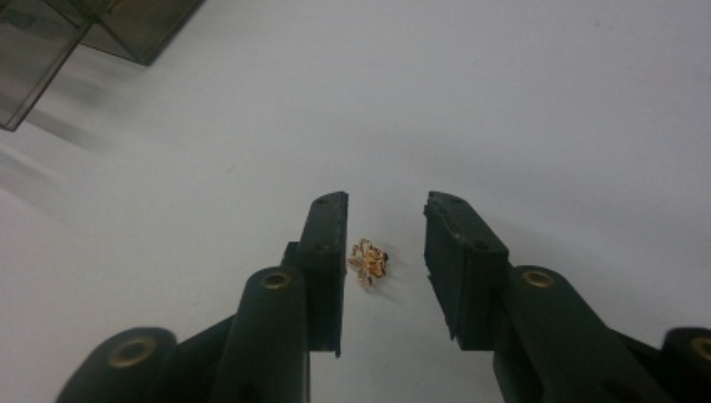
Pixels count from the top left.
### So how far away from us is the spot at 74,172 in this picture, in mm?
202 millimeters

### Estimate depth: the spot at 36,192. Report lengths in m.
0.201 meters

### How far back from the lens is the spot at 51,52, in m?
0.190 meters

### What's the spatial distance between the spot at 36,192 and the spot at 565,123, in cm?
27.2 centimeters

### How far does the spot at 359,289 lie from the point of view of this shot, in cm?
14.2 centimeters

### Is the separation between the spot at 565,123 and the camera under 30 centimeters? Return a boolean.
true

